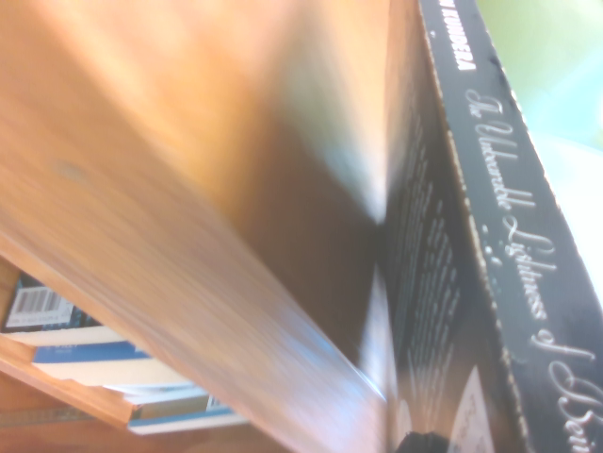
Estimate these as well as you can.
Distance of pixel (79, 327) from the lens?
about 0.411 metres
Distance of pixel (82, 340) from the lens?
about 0.431 metres
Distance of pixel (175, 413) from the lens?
about 0.522 metres
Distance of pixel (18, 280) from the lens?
about 0.447 metres
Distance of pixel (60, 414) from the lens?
about 0.586 metres
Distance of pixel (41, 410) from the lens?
about 0.597 metres
